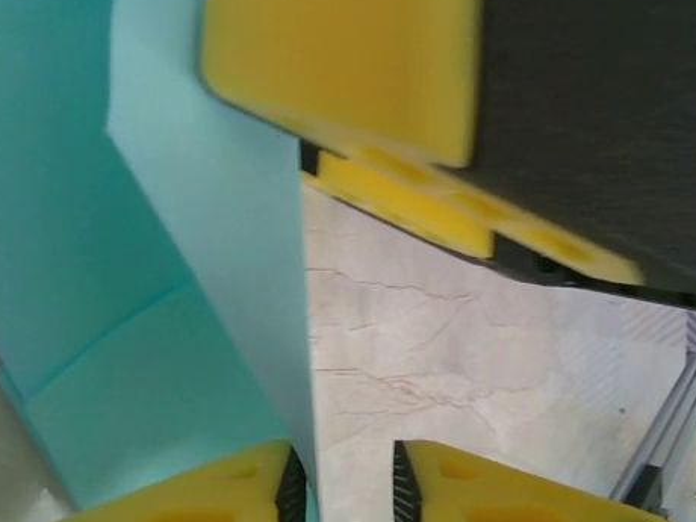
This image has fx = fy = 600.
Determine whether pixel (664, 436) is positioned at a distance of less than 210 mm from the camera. Nope
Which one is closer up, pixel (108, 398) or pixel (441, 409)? Pixel (108, 398)
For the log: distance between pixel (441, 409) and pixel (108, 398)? 117 mm
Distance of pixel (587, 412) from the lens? 311 mm
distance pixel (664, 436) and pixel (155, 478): 479 mm
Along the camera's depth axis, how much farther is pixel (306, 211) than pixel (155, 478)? 31 mm
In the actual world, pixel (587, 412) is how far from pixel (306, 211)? 239 mm
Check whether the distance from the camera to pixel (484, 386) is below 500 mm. Yep
